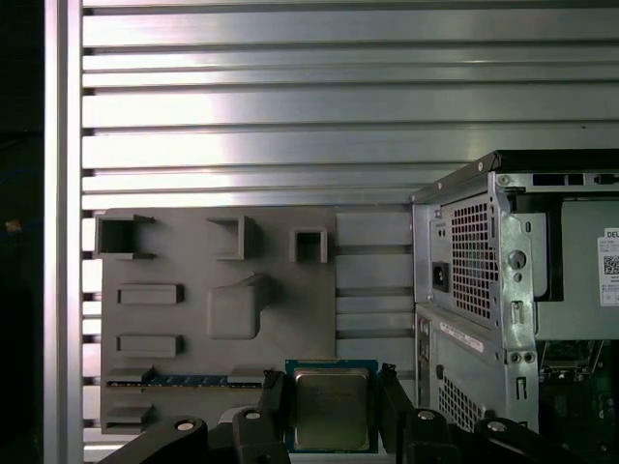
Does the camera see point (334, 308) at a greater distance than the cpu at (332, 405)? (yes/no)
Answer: yes
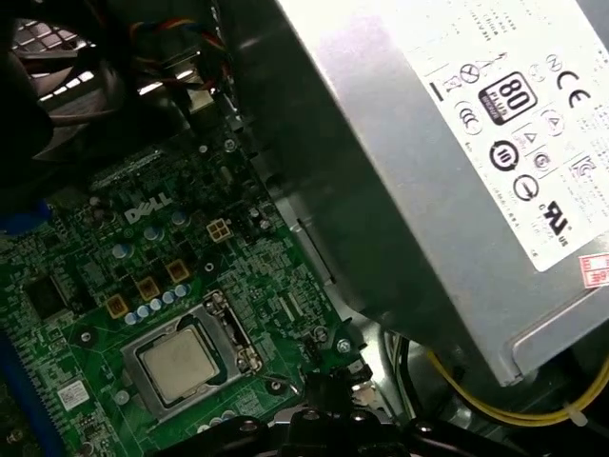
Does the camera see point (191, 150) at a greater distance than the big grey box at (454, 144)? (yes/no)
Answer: yes
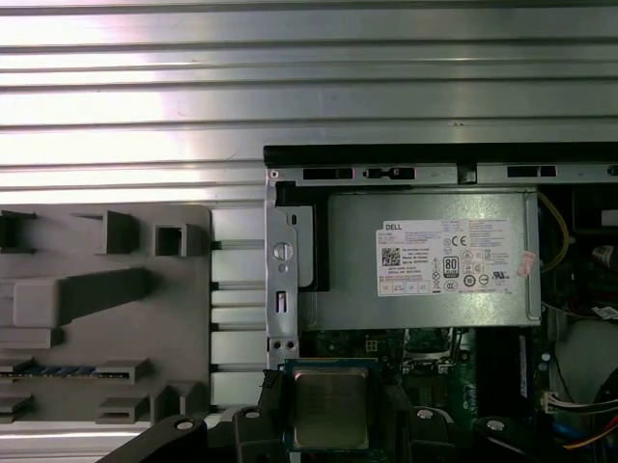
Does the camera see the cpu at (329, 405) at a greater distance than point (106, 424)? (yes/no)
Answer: no
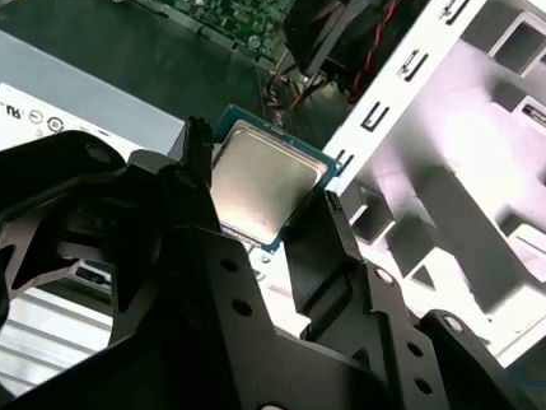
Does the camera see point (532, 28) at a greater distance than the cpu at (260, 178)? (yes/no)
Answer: yes
